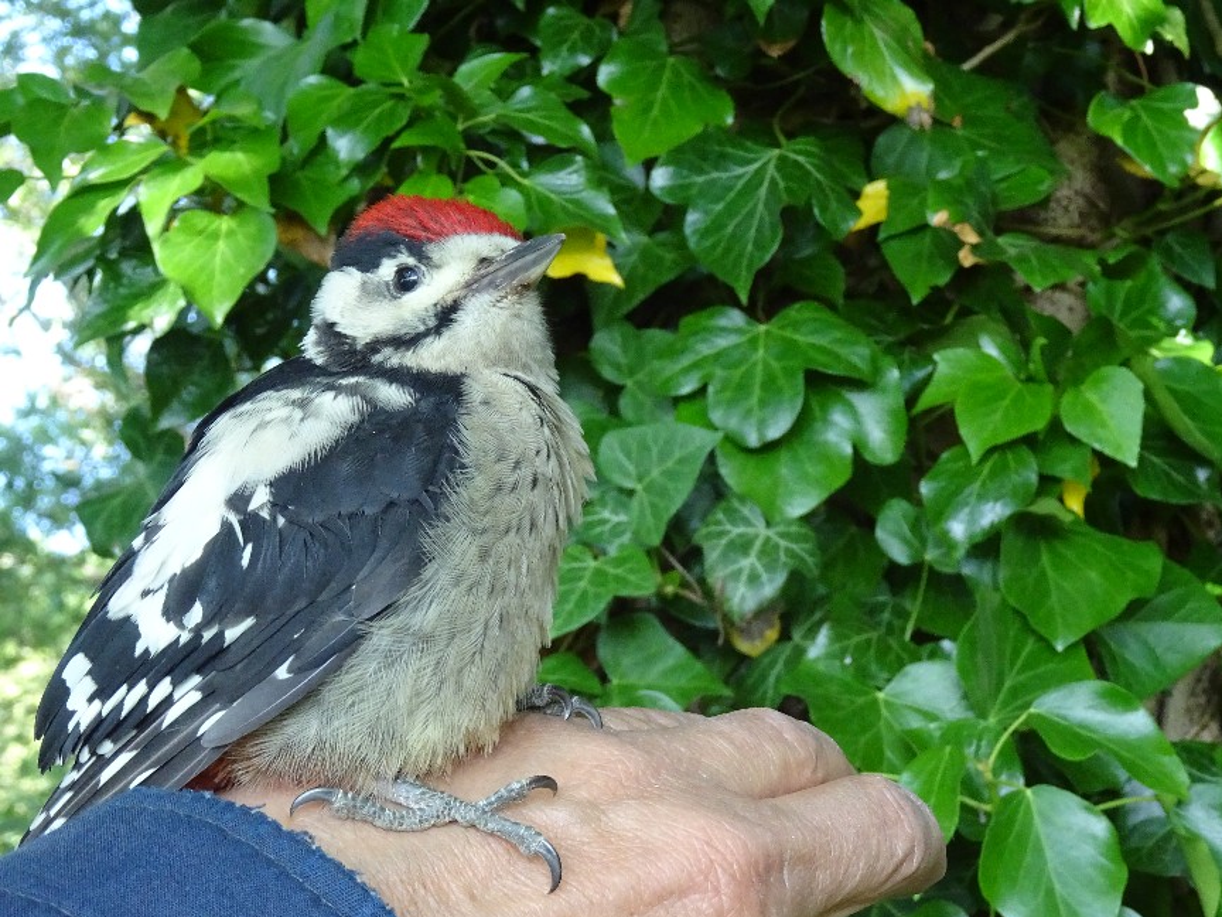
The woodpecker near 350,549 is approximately 8.9cm in width.
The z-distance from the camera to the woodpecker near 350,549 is 37.1cm.
